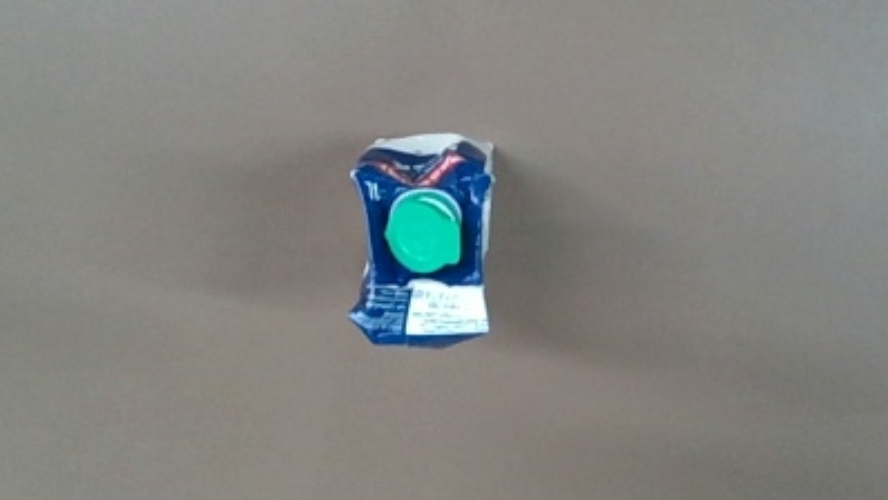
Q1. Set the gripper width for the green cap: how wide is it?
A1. 0.031 meters.

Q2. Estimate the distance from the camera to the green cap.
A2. 0.355 meters.

